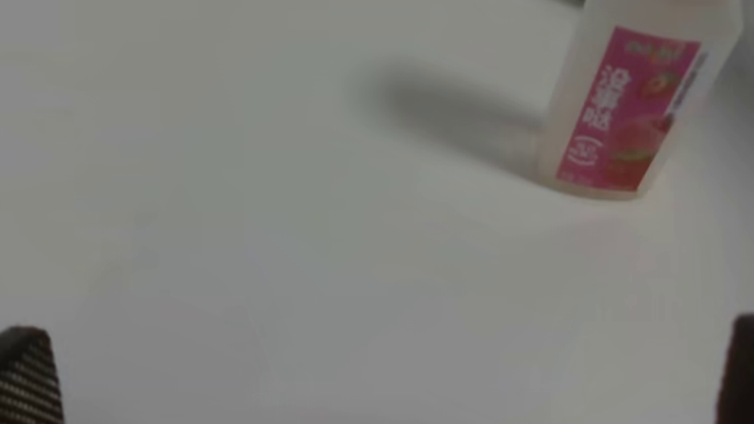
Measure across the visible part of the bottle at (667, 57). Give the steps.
True span: about 5.8 cm
Endpoints: (579, 25), (716, 75)
Span in the image = sqrt((716 - 579)^2 + (75 - 25)^2) = 146 px
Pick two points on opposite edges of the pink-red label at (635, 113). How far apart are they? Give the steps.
True span: about 3.9 cm
Endpoints: (589, 94), (671, 128)
Span in the image = sqrt((671 - 589)^2 + (128 - 94)^2) = 89 px
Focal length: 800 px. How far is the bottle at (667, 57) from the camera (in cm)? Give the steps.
Distance = focal length * true span / span in the image = 800 * 5.8 / 146 = 31.8 cm
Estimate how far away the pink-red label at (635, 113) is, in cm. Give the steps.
Distance = focal length * true span / span in the image = 800 * 3.9 / 89 = 35.1 cm
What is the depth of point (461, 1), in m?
0.493
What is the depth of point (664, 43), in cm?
31.8
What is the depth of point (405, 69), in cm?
45.1
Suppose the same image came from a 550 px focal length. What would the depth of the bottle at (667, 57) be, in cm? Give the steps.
Distance = focal length * true span / span in the image = 550 * 5.8 / 146 = 21.8 cm
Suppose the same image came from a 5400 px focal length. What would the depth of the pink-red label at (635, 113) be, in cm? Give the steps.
Distance = focal length * true span / span in the image = 5400 * 3.9 / 89 = 236.6 cm
